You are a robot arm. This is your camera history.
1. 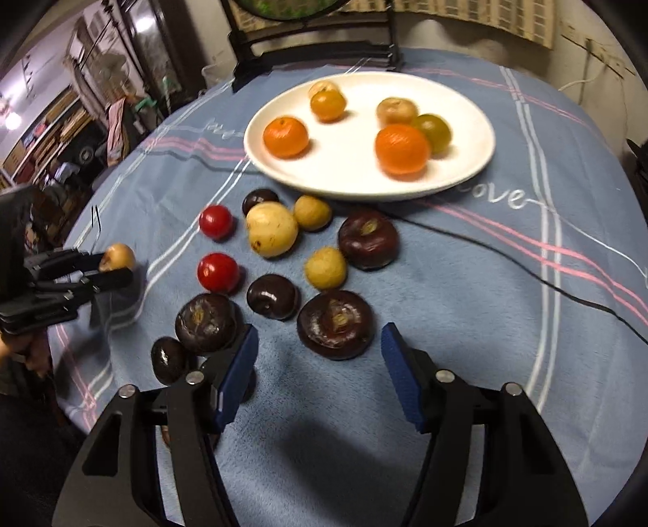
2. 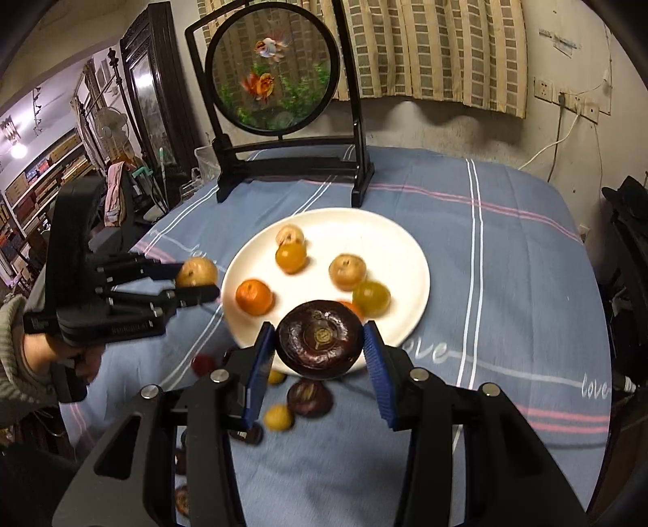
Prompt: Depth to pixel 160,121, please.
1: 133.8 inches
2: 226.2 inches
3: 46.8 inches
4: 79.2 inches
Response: 3

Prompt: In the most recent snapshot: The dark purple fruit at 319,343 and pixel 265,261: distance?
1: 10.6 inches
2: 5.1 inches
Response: 1

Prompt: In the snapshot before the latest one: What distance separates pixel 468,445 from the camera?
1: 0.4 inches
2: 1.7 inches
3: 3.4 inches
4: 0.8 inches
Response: 2

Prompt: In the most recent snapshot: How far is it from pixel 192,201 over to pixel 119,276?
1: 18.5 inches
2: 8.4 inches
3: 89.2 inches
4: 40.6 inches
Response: 1

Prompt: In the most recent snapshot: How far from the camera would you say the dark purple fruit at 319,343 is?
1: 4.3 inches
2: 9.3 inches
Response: 1

